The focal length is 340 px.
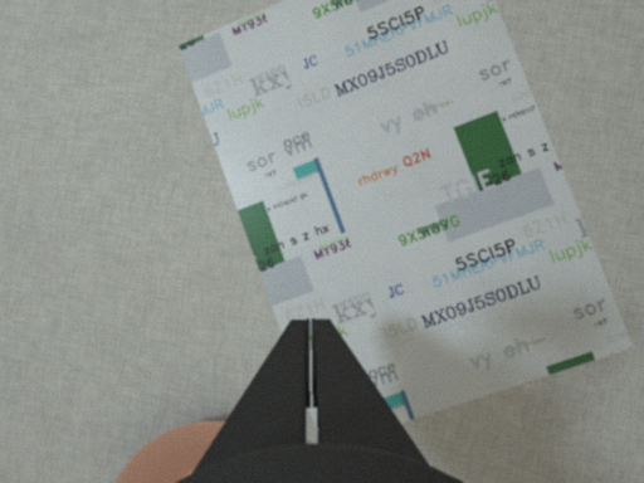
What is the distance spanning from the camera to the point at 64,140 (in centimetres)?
24.6

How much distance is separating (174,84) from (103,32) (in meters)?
0.067

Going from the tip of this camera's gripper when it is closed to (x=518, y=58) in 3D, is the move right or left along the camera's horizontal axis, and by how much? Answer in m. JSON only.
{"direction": "right", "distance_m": 0.134}

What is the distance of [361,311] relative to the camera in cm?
22.8

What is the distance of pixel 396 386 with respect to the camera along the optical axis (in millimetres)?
226

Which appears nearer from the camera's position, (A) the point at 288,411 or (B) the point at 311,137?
(A) the point at 288,411

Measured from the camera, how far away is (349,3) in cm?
23.1

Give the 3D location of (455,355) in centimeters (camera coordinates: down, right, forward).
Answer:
(7.5, 8.8, 22.3)

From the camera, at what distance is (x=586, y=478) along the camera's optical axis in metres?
0.216

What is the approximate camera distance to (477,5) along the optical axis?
225 mm

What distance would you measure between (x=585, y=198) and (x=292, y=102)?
20.2 centimetres

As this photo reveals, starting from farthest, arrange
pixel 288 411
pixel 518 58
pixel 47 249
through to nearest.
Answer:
pixel 47 249
pixel 518 58
pixel 288 411

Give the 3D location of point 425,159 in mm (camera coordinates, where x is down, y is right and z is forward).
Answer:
(-55, 69, 226)

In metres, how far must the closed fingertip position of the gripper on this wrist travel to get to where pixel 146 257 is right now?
0.158

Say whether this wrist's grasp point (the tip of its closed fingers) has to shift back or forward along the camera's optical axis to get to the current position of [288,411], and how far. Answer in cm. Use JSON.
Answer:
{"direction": "back", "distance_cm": 5.3}

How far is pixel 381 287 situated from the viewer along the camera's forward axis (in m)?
0.227

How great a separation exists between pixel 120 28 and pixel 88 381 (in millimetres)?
255

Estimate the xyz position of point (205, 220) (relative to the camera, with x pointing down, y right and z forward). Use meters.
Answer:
(-0.015, -0.081, 0.237)

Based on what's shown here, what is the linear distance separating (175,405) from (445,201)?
233 mm

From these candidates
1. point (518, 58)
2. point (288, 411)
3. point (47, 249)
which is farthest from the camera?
point (47, 249)

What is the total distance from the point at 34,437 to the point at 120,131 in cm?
22.9

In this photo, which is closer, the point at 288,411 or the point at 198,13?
the point at 288,411

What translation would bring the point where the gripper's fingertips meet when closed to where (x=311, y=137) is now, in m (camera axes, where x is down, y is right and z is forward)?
(-0.108, -0.003, 0.092)

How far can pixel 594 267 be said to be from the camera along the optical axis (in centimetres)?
21.7

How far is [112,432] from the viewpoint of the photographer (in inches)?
9.48

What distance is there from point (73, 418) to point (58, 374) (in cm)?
3.3
